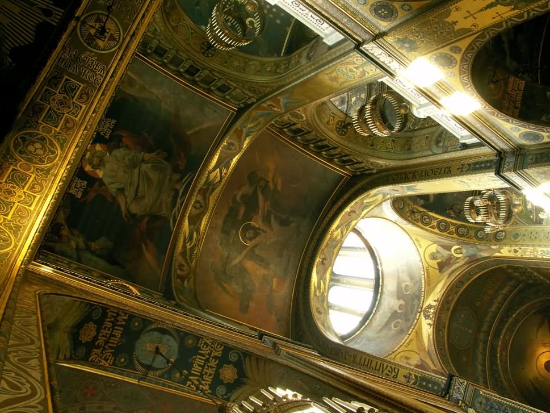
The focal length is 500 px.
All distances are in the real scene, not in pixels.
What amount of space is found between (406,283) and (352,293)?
1507 mm

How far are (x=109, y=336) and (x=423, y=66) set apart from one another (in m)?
4.34

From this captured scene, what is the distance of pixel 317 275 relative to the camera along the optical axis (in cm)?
1026

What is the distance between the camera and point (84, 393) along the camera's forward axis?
10.6 feet

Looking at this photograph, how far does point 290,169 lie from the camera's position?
9.73 m

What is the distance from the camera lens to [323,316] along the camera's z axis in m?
9.99

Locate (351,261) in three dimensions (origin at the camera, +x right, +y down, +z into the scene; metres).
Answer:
(1.91, 1.36, 12.46)

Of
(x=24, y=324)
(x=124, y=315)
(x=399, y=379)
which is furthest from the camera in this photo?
(x=399, y=379)

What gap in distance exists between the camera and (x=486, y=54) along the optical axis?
18.7 feet

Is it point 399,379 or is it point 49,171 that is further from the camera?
point 399,379

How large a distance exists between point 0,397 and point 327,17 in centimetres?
454

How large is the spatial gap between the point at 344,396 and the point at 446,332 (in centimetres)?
748

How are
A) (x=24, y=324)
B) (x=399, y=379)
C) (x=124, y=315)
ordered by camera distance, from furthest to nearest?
1. (x=399, y=379)
2. (x=124, y=315)
3. (x=24, y=324)

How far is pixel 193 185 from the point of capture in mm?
8812

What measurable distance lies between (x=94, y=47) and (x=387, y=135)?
5.08 m

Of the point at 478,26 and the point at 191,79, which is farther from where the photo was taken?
the point at 191,79

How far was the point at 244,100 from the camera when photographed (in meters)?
8.43

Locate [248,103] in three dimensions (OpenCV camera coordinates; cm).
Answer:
(-44, -176, 848)

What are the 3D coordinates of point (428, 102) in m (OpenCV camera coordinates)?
(1.95, -1.32, 6.33)

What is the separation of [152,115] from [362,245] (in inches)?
242

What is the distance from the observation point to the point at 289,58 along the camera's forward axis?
7.82 m

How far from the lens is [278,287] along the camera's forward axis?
1013 centimetres
